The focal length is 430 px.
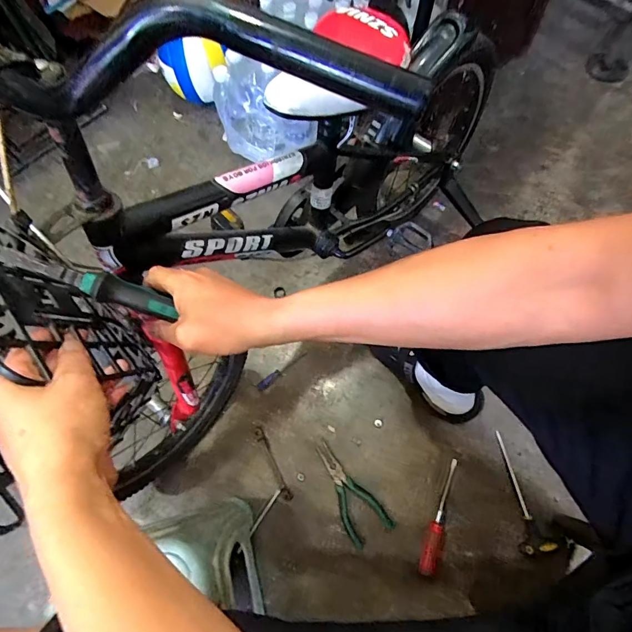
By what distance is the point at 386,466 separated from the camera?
0.787 meters

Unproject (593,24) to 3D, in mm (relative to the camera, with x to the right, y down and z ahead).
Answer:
(764, -803, 1174)

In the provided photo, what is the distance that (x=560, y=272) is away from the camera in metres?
0.282

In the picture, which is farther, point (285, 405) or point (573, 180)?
point (573, 180)

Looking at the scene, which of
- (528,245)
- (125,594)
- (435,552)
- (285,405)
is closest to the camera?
(125,594)

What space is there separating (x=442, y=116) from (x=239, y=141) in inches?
18.94

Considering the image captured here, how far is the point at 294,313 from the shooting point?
14.08 inches

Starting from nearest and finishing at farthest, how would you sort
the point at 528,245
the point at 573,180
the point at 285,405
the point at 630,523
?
the point at 528,245 → the point at 630,523 → the point at 285,405 → the point at 573,180

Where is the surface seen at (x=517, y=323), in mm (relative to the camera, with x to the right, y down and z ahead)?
(144, 5, 305)

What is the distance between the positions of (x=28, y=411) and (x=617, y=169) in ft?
4.099

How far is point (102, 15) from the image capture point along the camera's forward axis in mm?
1109

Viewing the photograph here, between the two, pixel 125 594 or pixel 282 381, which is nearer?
pixel 125 594

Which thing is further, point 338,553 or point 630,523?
point 338,553

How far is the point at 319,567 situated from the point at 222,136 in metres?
1.028

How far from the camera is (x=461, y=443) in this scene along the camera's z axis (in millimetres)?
809

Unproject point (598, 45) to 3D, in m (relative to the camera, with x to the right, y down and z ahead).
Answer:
(0.761, -0.727, 1.146)

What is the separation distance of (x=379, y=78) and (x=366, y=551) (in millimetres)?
743

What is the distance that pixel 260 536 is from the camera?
757 millimetres

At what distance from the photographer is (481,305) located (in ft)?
1.019

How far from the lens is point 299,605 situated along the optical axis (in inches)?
28.04

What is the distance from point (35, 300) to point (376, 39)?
456mm

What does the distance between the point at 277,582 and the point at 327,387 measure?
349 mm

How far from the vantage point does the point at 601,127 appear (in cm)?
108.7
